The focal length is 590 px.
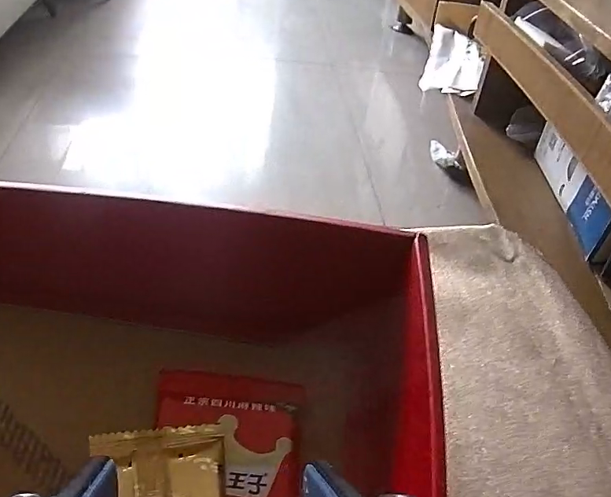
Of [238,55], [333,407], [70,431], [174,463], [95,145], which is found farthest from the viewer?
[238,55]

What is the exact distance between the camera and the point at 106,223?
0.734 ft

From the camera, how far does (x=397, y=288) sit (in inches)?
8.94

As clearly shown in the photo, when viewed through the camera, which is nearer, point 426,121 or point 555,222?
point 555,222

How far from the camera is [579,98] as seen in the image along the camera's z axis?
506 mm

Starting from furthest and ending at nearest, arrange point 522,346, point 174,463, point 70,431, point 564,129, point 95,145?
1. point 95,145
2. point 564,129
3. point 522,346
4. point 70,431
5. point 174,463

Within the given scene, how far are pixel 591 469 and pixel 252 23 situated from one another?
1.35 m

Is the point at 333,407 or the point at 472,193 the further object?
the point at 472,193

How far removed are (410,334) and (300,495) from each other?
7.0 centimetres

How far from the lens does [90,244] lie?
228 mm

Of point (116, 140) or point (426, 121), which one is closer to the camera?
point (116, 140)

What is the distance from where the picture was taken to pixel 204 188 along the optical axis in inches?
31.63

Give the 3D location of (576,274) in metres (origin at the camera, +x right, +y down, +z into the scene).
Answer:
(0.295, 0.019, 0.589)

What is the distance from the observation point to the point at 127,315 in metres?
0.25

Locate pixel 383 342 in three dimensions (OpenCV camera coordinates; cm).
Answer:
(3.1, 3.7, 23.1)

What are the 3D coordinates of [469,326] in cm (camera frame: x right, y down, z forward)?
(8.1, 3.6, 28.0)

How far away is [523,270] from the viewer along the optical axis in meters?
0.32

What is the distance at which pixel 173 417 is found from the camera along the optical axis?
20.8 centimetres

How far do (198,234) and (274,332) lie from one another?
0.181ft

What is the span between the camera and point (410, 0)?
127.4 cm

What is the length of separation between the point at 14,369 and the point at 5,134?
30.51 inches

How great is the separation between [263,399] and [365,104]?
93.7 centimetres

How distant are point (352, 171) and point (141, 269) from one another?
67.7cm
